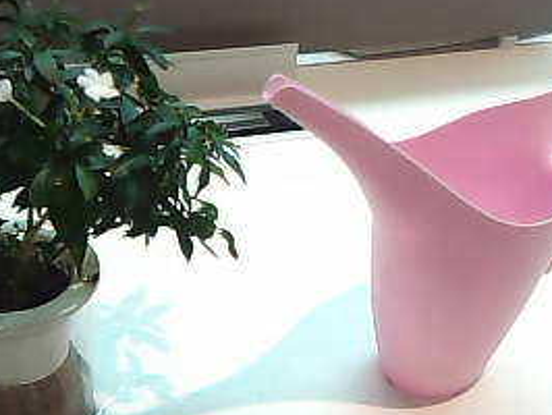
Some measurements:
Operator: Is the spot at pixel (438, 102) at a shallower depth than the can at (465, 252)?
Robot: No
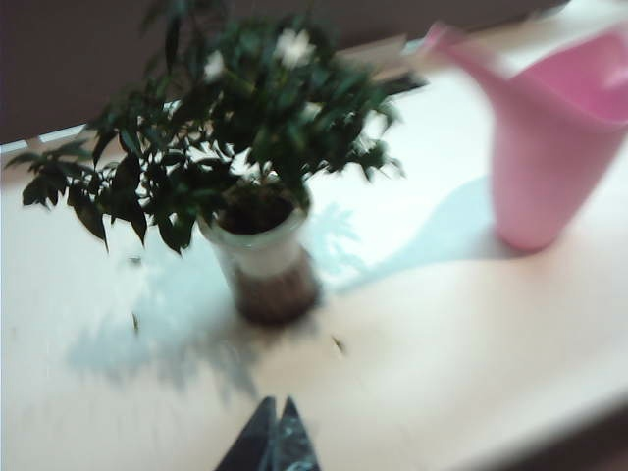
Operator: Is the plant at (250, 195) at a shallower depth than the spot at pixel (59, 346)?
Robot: Yes
